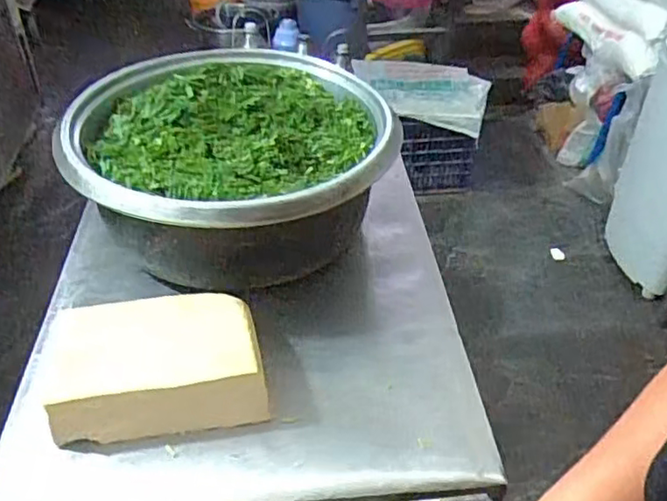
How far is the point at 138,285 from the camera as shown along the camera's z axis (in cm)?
80.8

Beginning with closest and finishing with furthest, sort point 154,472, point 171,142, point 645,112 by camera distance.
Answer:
point 154,472 < point 171,142 < point 645,112

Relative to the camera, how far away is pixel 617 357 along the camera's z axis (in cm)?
175.3

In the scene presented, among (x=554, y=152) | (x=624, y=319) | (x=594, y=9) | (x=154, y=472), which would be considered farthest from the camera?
(x=554, y=152)

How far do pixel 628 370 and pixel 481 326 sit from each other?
0.405 meters

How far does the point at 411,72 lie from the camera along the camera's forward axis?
7.131 ft

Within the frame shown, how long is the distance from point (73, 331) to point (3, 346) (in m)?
1.433

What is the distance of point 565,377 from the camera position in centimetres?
173.6

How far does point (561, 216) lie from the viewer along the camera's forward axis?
2124mm

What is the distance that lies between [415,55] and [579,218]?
2.831 feet

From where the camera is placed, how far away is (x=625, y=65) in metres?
2.001

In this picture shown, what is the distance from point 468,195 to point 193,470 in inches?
70.78

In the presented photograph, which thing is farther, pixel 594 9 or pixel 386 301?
pixel 594 9

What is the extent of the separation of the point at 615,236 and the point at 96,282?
156.5 cm

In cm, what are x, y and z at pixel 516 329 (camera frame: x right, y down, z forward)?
(54.1, 23.4, 184.3)

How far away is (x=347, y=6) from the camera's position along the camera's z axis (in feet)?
8.864

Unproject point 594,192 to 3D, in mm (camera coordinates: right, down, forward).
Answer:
(904, -201, 2161)

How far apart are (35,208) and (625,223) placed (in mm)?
1969

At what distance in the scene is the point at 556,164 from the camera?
7.630 ft

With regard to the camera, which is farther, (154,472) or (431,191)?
(431,191)

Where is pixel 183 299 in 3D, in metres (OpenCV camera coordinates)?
(-0.165, 0.054, 0.687)

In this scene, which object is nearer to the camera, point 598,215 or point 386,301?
point 386,301

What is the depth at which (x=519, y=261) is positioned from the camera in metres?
2.056
